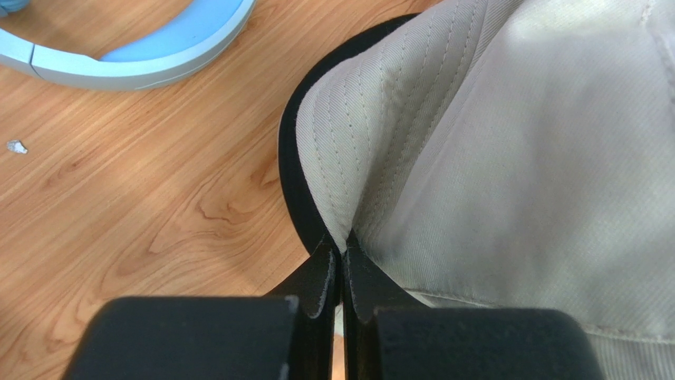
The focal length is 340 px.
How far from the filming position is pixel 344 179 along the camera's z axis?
138mm

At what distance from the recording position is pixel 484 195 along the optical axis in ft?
0.467

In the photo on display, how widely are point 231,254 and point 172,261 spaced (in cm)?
3.7

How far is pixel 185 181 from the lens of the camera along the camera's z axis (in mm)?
225

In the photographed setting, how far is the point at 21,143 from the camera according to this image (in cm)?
19.8

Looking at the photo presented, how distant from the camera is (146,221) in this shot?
0.717 feet

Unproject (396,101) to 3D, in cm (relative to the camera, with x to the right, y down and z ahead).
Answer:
(2.3, -3.9, 14.4)

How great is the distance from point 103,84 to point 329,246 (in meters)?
0.148

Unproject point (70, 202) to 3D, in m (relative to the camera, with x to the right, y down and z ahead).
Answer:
(-0.165, 0.006, 0.206)

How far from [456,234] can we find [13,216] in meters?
0.246

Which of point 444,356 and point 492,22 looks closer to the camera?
point 444,356

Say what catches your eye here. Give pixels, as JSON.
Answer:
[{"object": "black brim", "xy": [291, 178]}]

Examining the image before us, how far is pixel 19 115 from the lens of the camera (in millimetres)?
197

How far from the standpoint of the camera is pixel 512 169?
13.8 cm

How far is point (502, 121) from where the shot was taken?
139 millimetres

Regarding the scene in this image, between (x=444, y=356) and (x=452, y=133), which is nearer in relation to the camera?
(x=444, y=356)

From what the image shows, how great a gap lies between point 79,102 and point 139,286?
0.120 meters

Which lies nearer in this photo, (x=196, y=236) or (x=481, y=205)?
(x=481, y=205)
